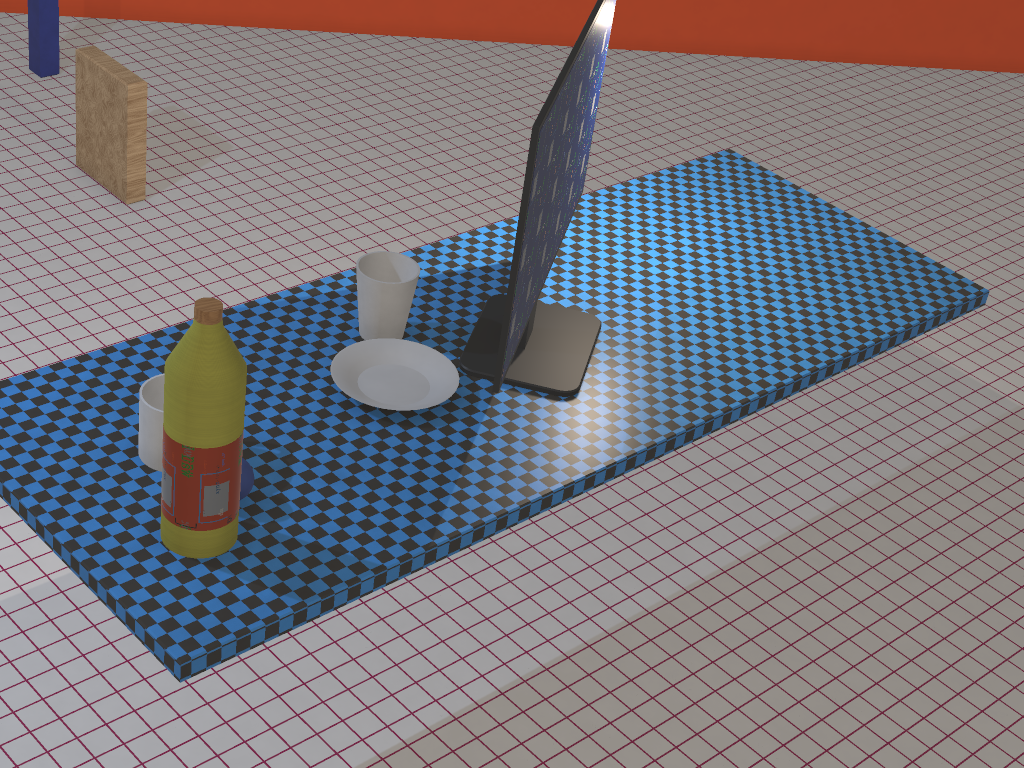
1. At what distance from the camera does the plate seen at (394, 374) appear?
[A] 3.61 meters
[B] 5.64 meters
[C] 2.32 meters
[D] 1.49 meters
[C]
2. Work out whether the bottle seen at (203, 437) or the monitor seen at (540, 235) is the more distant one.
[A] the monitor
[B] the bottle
[A]
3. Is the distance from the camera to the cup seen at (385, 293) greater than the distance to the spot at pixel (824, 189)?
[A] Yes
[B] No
[B]
